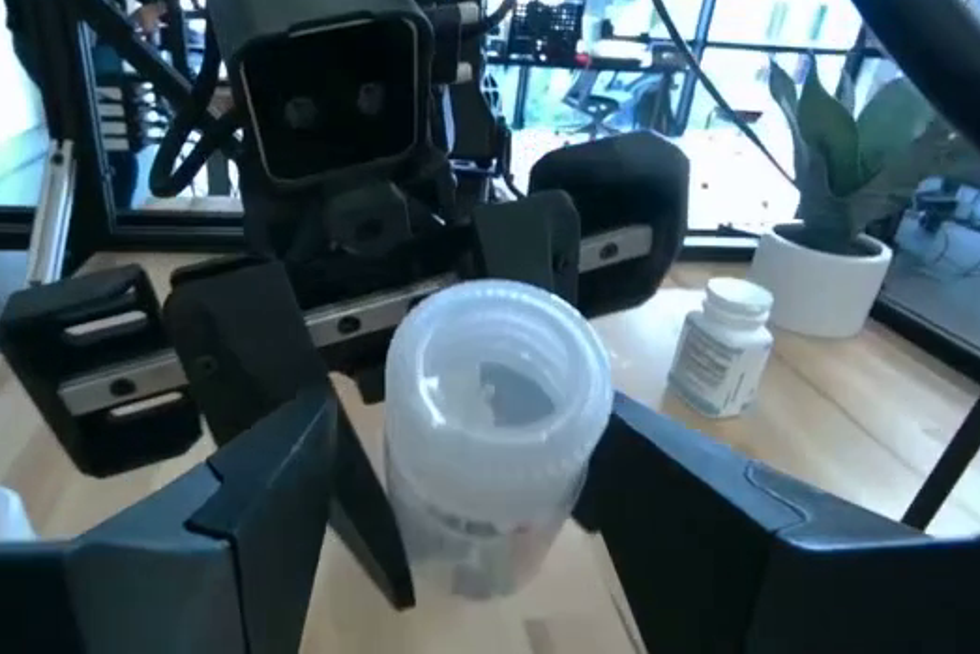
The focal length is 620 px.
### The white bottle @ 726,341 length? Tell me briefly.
around 3.6 in

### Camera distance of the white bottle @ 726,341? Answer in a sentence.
It's about 15.2 in away.

